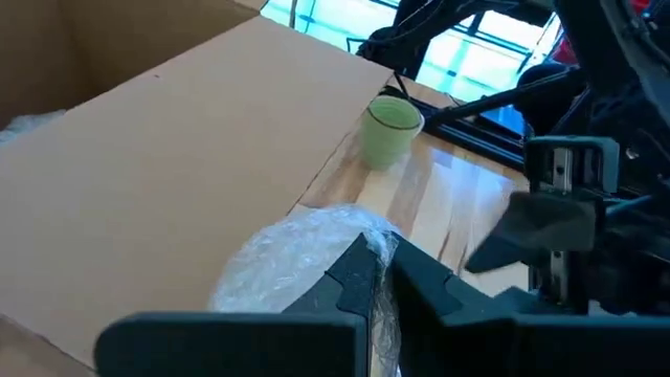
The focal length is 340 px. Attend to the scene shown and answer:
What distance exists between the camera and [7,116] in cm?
36.6

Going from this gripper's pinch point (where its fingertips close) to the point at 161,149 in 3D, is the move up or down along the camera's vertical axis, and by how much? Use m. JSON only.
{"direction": "up", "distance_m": 0.040}

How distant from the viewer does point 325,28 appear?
2640mm

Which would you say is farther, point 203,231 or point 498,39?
point 498,39

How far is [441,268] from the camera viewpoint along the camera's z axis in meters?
0.08

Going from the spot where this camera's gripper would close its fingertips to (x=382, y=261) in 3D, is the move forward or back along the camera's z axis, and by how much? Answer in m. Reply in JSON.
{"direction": "back", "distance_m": 0.025}

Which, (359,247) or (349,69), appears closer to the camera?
(359,247)

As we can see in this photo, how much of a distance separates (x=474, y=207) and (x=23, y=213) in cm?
57.2

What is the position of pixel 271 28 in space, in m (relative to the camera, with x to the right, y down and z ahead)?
(-0.053, -0.131, 0.270)

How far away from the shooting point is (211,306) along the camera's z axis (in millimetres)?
122

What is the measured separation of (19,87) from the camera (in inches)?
14.40

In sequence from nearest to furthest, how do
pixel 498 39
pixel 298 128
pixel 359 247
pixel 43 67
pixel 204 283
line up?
pixel 359 247, pixel 204 283, pixel 298 128, pixel 43 67, pixel 498 39

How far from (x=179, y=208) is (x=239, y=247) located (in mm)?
32

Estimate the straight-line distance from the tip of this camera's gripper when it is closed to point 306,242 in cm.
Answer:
2.5

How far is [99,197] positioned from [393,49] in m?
0.56

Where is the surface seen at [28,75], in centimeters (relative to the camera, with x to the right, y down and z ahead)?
(-34.1, -12.8, 37.1)

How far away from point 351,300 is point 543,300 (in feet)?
0.84

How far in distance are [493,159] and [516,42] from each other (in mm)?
2390

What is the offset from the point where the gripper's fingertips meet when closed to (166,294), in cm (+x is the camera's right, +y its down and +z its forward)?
(-7.2, 1.8, 1.2)

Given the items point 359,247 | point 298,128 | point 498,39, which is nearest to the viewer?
point 359,247

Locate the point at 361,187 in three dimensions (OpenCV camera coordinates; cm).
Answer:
(3.9, -0.6, 55.6)

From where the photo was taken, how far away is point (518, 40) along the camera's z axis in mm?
2524

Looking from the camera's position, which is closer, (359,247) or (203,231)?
(359,247)

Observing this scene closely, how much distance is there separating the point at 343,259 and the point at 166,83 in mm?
172

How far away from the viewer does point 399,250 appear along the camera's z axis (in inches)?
3.46

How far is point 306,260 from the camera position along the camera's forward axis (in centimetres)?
11.7

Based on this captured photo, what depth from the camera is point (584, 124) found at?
1.810 ft
